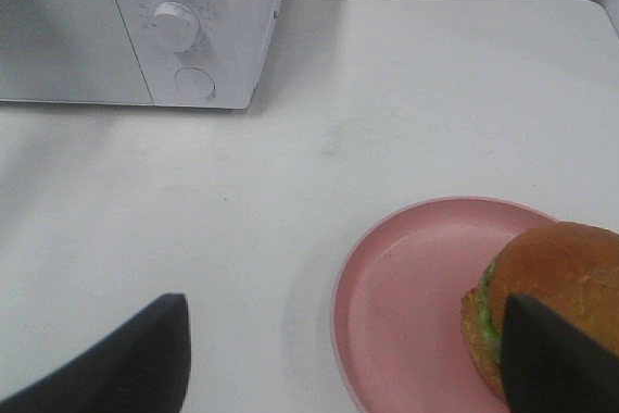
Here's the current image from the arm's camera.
to bring the round button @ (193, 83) to the burger, closer to camera or farther from camera? Answer: closer
The microwave @ (104, 26) is where the pink plate @ (414, 382) has to end up. Which way does it move, left or right? Answer: left
Would the round button be narrow enough to fit between fingers spread 8 cm apart? (yes/no) Answer: yes
The burger is where the pink plate @ (414, 382) has to end up. Which way does it move, left or right? Answer: right
in this photo, which way does the burger have to slide to end up at the round button: right or left? Answer: left
Down or up in the picture: which way must the microwave @ (104, 26) go to end up at the pink plate @ (414, 382)? Answer: down
The direction from the burger to the pink plate @ (414, 382) in the image: down or up? Answer: down
Which way does the burger need to move relative to the camera to reach the microwave @ (104, 26), farther or closer? Answer: farther
